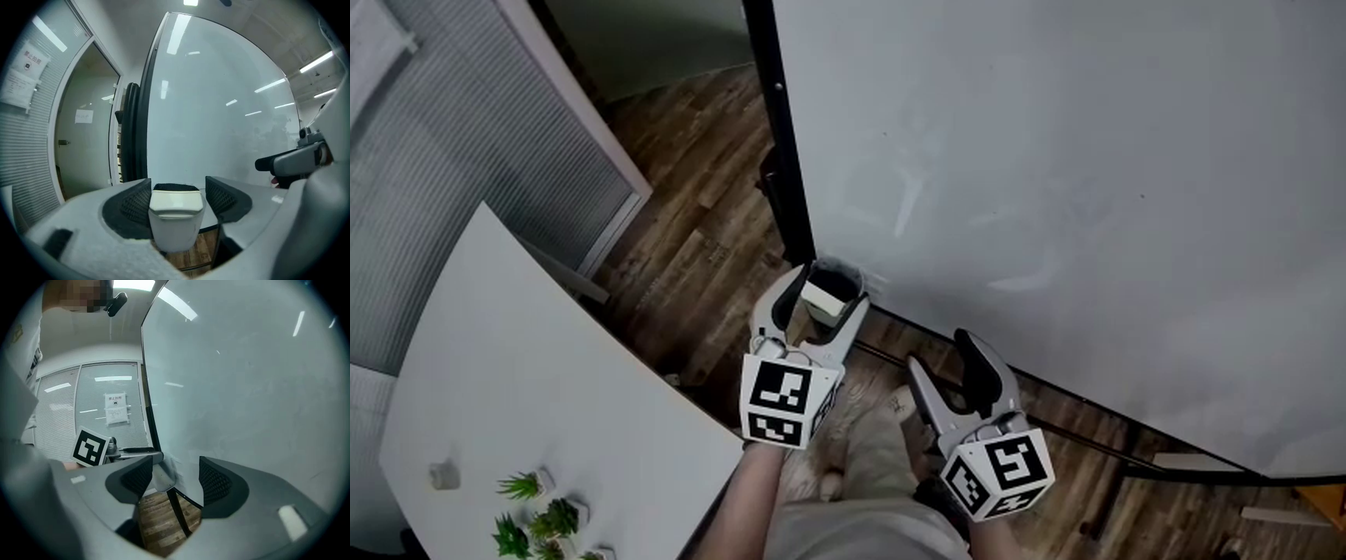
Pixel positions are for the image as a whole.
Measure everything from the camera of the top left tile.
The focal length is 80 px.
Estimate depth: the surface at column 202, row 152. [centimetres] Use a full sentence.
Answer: The distance between the camera and the surface at column 202, row 152 comes out to 14.4 centimetres.
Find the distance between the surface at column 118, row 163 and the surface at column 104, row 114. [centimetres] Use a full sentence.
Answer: Measured in 3D, the distance from the surface at column 118, row 163 to the surface at column 104, row 114 is 88.3 centimetres.
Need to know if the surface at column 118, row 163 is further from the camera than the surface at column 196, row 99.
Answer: yes
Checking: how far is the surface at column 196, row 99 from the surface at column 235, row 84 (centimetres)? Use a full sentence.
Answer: The surface at column 235, row 84 lies at a distance from the surface at column 196, row 99 of about 12.7 centimetres.
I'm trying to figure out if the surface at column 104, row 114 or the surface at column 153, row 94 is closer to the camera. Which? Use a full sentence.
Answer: Between the surface at column 104, row 114 and the surface at column 153, row 94, the one closer to the camera is the surface at column 153, row 94.
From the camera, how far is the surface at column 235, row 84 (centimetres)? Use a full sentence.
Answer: Measured from the camera, the surface at column 235, row 84 is 15.6 centimetres away.
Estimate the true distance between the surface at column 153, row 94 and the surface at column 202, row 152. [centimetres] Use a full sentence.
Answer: The distance separating the surface at column 153, row 94 and the surface at column 202, row 152 is roughly 13.6 centimetres.
